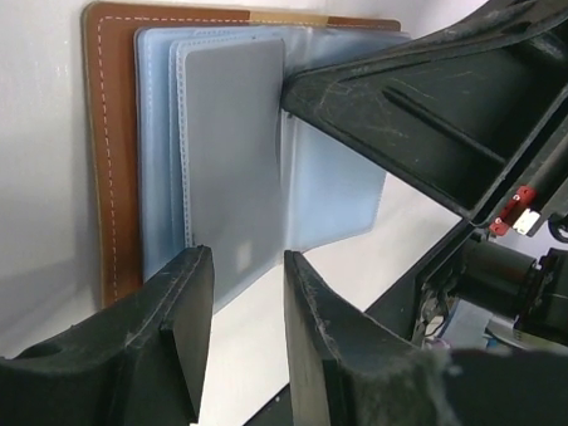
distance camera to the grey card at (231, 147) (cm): 16
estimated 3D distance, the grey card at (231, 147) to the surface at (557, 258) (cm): 37
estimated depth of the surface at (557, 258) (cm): 43
